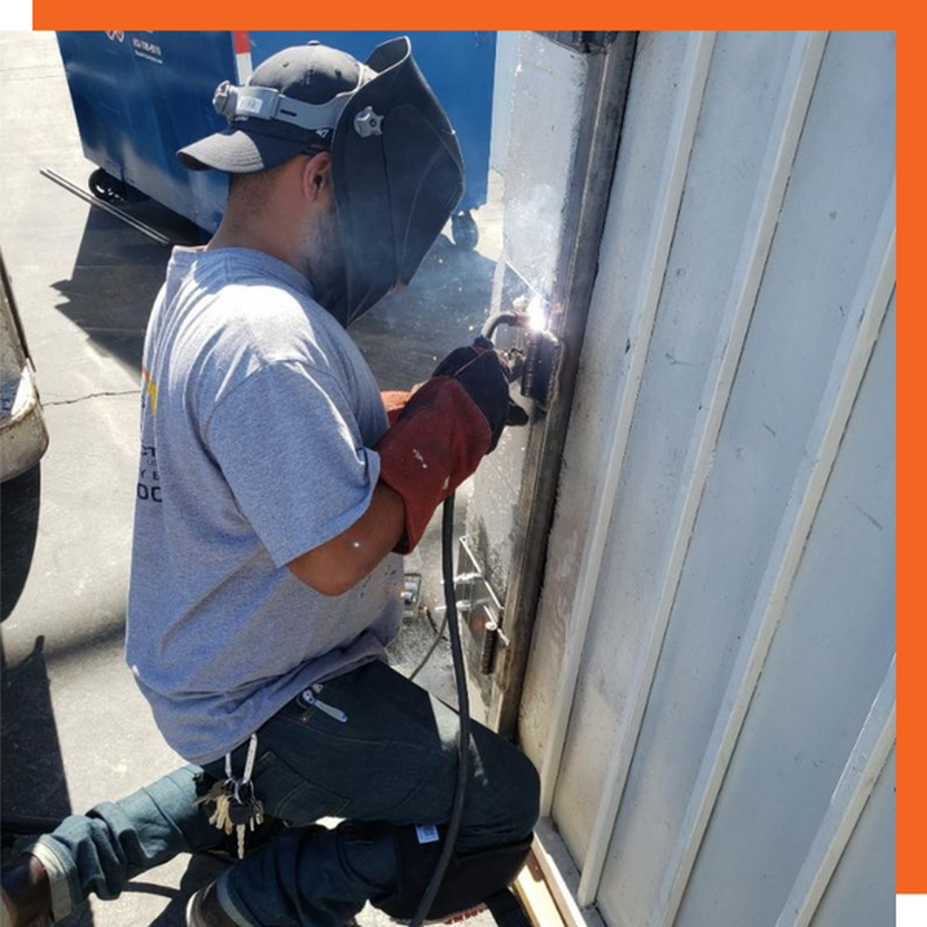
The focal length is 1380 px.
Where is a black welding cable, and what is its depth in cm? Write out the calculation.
Pixel: (462, 711)
Edge pixels: (419, 924), (453, 498)
Apparent size = √((453 − 419)² + (924 − 498)²) = 427 px
True size ≈ 59.5 cm
Distance from the camera = focal length × true size ÷ apparent size = 1380 × 59.5 ÷ 427 = 192.3 cm
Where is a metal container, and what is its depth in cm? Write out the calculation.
Pixel: (184, 81)
Edge pixels: (76, 108), (490, 93)
Apparent size = √((490 − 76)² + (108 − 93)²) = 414 px
True size ≈ 141.5 cm
Distance from the camera = focal length × true size ÷ apparent size = 1380 × 141.5 ÷ 414 = 471.7 cm
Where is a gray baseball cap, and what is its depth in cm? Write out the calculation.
Pixel: (280, 110)
Edge pixels: (190, 169), (357, 61)
Apparent size = √((357 − 190)² + (169 − 61)²) = 199 px
True size ≈ 25.2 cm
Distance from the camera = focal length × true size ÷ apparent size = 1380 × 25.2 ÷ 199 = 174.8 cm
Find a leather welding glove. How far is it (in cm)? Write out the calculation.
Pixel: (444, 434)
Edge pixels: (396, 549), (490, 349)
Apparent size = √((490 − 396)² + (549 − 349)²) = 221 px
True size ≈ 28.3 cm
Distance from the camera = focal length × true size ÷ apparent size = 1380 × 28.3 ÷ 221 = 176.7 cm
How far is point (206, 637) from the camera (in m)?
1.846
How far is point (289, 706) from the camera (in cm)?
189.4
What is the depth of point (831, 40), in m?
1.415
